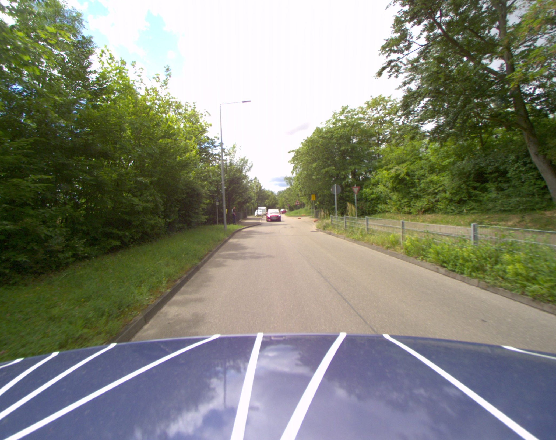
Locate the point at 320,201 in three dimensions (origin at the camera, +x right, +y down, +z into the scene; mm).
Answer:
(4876, -2248, 29265)

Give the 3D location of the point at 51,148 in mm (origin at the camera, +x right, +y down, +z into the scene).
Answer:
(-4663, -1456, 4658)

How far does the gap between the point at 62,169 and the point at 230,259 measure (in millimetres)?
5069

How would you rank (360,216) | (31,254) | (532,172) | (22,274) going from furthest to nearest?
1. (360,216)
2. (532,172)
3. (22,274)
4. (31,254)

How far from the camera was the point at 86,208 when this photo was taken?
7.25 metres

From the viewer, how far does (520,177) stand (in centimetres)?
1197

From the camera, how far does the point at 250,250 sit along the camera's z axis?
32.8 feet

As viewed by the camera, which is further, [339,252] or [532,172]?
[532,172]

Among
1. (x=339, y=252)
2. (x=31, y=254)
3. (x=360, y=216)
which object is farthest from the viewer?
(x=360, y=216)

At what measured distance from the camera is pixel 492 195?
13563 mm

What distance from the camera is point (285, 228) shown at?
66.0 feet

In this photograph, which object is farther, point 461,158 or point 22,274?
point 461,158

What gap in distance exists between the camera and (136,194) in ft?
27.7

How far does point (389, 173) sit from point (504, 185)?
7.77m

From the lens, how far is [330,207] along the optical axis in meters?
28.5

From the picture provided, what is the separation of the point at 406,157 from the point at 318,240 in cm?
1250

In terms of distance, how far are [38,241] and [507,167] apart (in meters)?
18.0

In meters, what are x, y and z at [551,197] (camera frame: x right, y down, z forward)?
(11.53, -0.98, 11.25)

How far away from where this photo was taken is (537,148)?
11.2 meters

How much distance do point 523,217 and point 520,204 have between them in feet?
2.39

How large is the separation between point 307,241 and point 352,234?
2052 mm

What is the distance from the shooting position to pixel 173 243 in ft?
32.6
